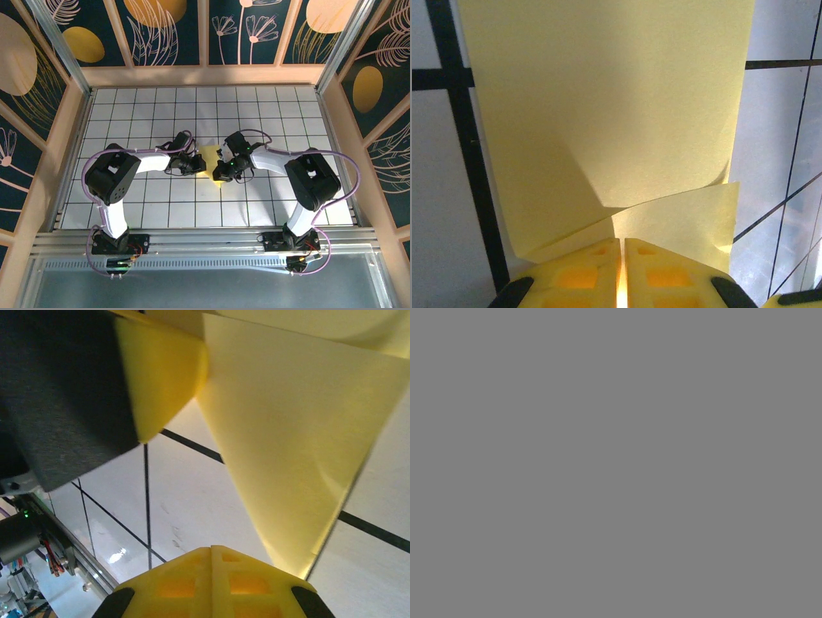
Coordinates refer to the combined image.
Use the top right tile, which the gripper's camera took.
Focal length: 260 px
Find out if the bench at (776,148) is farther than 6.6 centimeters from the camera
yes

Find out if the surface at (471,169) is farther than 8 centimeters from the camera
no

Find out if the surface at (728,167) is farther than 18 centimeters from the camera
no

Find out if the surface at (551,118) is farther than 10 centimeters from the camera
no

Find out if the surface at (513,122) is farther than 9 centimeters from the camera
no

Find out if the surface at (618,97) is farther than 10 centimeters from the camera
no

